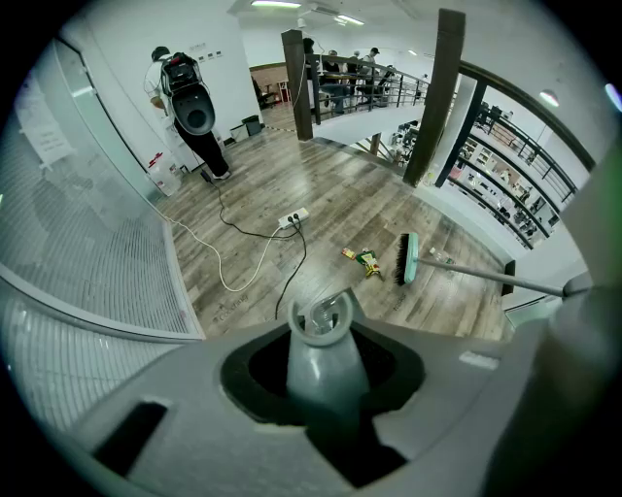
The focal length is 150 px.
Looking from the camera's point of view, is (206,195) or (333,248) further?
(206,195)

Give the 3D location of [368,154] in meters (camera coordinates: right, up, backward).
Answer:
(0.577, 0.991, -1.387)

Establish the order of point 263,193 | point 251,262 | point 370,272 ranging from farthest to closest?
point 263,193 → point 251,262 → point 370,272

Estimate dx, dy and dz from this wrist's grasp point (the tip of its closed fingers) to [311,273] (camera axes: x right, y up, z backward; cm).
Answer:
(-2.9, -9.6, -68.9)

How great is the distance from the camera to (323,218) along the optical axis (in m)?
0.982

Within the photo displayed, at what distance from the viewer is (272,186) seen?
1216 mm

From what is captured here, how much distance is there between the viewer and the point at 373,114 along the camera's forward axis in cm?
215.4

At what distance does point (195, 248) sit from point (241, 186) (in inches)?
28.08

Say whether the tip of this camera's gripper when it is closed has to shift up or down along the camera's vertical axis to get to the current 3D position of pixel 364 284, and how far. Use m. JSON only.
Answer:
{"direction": "down", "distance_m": 0.151}

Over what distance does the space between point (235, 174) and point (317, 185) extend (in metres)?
0.988

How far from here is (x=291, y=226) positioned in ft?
3.177

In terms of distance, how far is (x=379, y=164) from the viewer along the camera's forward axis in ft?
4.209

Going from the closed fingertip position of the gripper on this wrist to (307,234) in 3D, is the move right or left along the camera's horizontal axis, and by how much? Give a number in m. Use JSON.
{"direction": "left", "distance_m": 0.057}

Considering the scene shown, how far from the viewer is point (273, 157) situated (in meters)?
1.512

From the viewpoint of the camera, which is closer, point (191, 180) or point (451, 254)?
point (451, 254)

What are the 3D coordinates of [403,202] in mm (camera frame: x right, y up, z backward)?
(679, 338, -1006)

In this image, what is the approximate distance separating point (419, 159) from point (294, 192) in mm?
1017

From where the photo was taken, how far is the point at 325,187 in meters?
1.143

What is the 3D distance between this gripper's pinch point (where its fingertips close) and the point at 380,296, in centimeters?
70.5

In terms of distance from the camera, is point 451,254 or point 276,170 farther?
point 276,170

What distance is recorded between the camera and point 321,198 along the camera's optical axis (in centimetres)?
108.3

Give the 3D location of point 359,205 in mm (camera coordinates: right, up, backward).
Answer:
(317, 298, -1020)

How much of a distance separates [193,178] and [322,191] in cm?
185.4

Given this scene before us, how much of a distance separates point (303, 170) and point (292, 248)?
2.790 ft

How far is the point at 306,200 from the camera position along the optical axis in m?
1.086

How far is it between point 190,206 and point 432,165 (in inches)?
88.46

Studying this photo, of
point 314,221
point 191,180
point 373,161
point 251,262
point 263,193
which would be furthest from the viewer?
point 191,180
